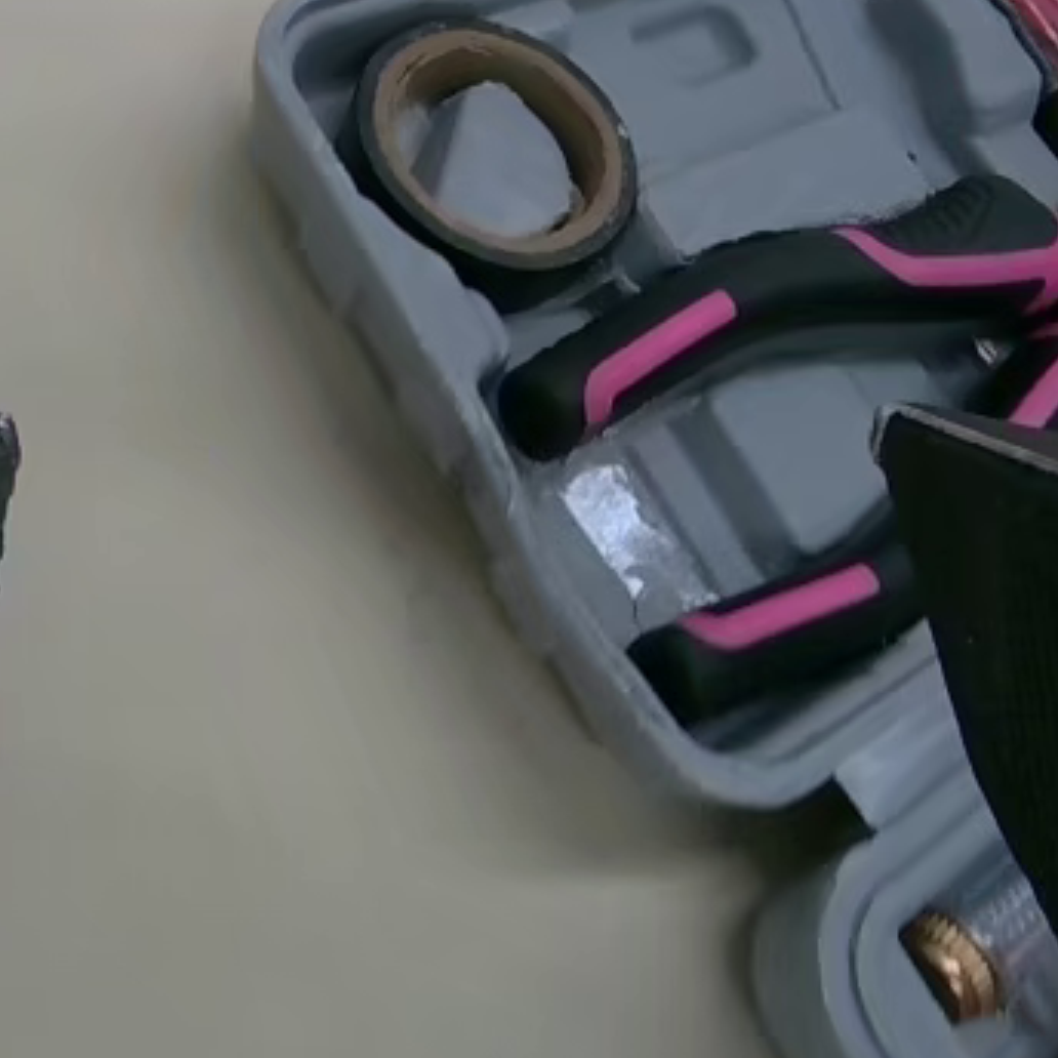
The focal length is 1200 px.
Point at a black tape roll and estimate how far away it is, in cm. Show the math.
Location: (450, 56)
Edges: (386, 43), (597, 254)
Size in pixels = sqrt((597 - 386)^2 + (254 - 43)^2) = 298 px
Real size ≈ 4.4 cm
Distance = focal length * real size / size in pixels = 1200 * 4.4 / 298 = 17.7 cm
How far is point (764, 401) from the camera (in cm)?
17.1
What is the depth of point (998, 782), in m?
0.081
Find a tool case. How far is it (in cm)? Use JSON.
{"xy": [791, 81], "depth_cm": 20.3}
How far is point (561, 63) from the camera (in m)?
0.182
